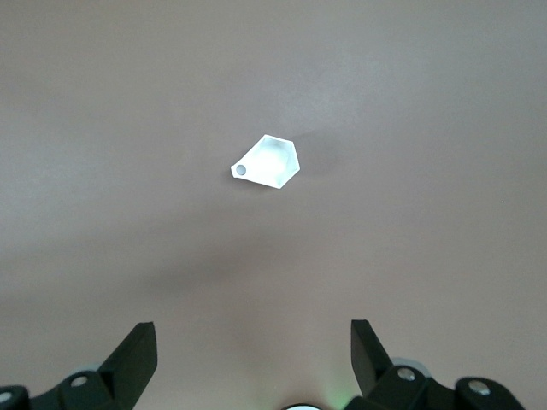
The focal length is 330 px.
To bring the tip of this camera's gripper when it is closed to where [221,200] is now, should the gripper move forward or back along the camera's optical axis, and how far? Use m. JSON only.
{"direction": "forward", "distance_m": 0.470}

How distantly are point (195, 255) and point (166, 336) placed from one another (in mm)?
192

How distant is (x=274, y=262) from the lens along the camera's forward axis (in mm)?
656

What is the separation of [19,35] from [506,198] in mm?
939

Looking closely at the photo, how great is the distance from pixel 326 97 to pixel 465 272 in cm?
44.0

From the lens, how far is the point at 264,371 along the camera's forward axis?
703 mm

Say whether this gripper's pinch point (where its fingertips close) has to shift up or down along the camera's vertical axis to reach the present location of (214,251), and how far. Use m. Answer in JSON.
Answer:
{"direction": "down", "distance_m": 0.030}

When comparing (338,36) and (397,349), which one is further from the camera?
(397,349)

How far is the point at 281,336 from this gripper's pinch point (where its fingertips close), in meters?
0.566

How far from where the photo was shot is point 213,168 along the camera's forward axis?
0.623 m

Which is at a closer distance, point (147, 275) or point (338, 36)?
point (338, 36)

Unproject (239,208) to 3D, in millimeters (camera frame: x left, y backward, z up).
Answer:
(69, -637, -5)

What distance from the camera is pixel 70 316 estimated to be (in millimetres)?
685

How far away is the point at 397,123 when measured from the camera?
60.1cm

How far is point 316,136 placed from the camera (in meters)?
0.608

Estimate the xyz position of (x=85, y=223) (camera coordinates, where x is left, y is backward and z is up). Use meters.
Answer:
(0.373, -0.645, -0.033)

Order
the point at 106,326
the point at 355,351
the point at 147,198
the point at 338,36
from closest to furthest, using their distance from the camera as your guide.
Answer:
the point at 355,351 < the point at 338,36 < the point at 147,198 < the point at 106,326

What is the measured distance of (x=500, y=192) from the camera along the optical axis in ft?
2.038

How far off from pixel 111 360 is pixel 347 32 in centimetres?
60.7

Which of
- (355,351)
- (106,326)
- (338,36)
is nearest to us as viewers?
(355,351)

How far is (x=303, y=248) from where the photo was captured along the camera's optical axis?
65.0 centimetres

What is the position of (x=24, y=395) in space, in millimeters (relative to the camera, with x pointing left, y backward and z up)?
(74, -97, -56)

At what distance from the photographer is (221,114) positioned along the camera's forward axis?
603 mm

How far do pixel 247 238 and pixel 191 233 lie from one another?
0.109 meters

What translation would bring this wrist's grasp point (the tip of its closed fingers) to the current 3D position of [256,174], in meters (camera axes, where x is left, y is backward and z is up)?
(0.023, -0.438, 0.117)

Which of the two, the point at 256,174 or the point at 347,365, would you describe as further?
the point at 347,365

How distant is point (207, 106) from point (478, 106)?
490mm
